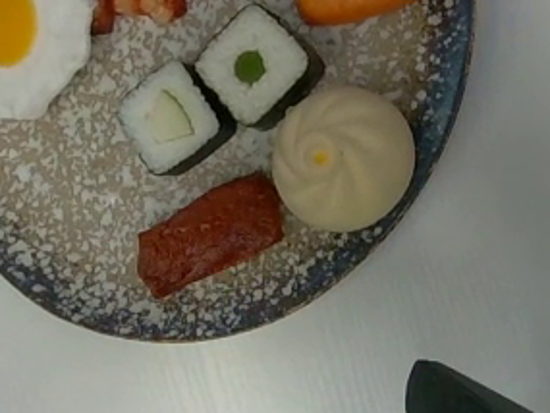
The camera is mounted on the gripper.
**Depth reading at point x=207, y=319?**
Looks like 14 in.

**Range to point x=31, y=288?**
About 14 in.

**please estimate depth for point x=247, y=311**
The camera is 14 in from point x=247, y=311.

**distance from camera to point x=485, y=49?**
Somewhere near 13 in.

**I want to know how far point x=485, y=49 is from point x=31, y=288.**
Estimated: 9 in.

